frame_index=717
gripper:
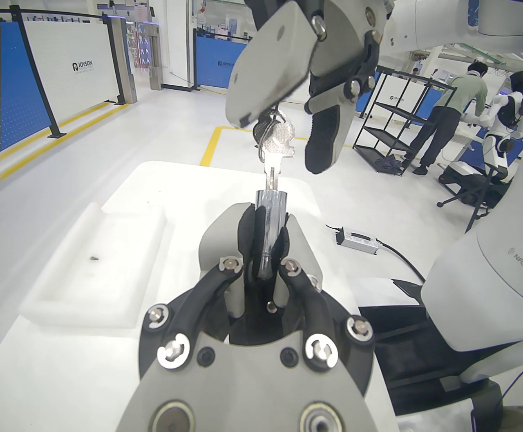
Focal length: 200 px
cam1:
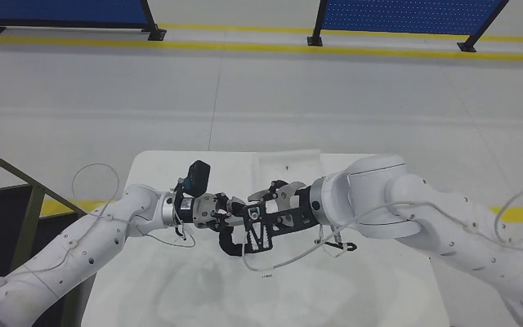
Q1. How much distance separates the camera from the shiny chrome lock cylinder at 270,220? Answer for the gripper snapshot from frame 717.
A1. 4.3 inches

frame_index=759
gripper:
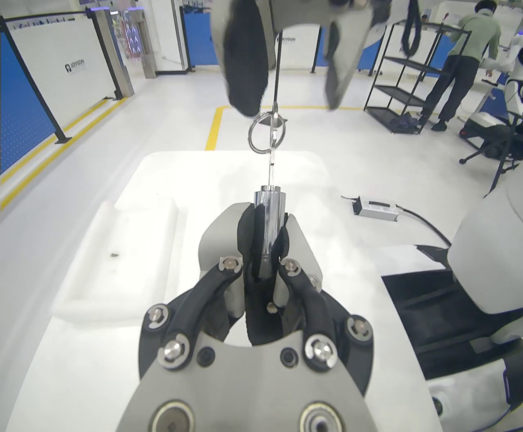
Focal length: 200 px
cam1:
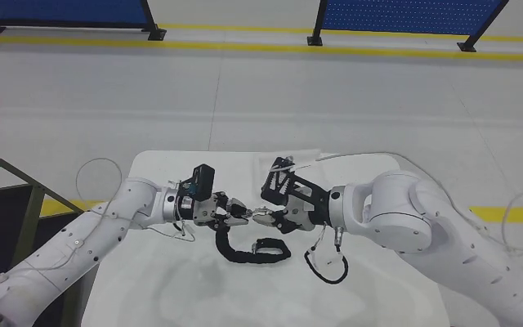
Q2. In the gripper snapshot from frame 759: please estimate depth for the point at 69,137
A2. 84.6 inches

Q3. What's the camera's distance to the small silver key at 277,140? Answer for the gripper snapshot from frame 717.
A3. 4.6 inches

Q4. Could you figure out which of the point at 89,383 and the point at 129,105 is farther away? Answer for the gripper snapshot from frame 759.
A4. the point at 129,105

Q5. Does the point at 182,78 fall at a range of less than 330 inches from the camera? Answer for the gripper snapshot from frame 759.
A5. yes

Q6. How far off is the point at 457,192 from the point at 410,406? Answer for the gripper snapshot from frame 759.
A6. 81.6 inches

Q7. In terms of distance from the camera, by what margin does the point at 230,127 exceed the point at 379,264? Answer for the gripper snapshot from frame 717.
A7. 61.8 inches

